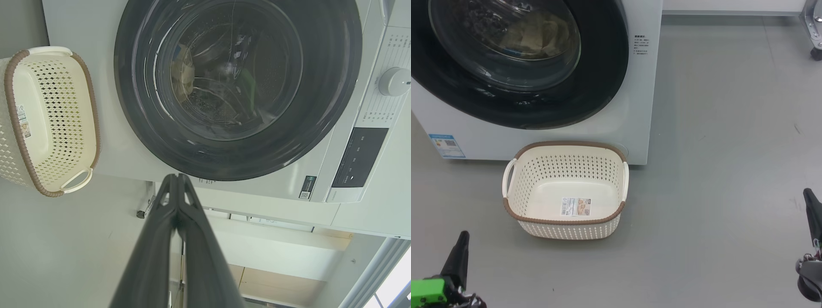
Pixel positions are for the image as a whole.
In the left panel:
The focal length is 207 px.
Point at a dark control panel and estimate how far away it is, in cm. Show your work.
Position in the image: (359, 156)
Edges: (347, 187), (371, 128)
Apparent size = √((371 - 347)² + (187 - 128)²) = 64 px
Physical size ≈ 14.4 cm
Distance from the camera = focal length · physical size / apparent size = 207 · 14.4 / 64 = 46.6 cm
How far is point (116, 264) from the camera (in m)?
1.123
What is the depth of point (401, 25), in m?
0.344
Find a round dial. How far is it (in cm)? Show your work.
Position in the image: (393, 81)
Edges: (392, 96), (398, 67)
Apparent size = √((398 - 392)² + (96 - 67)²) = 30 px
Physical size ≈ 5.4 cm
Distance from the camera = focal length · physical size / apparent size = 207 · 5.4 / 30 = 37.3 cm
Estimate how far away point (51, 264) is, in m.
0.611
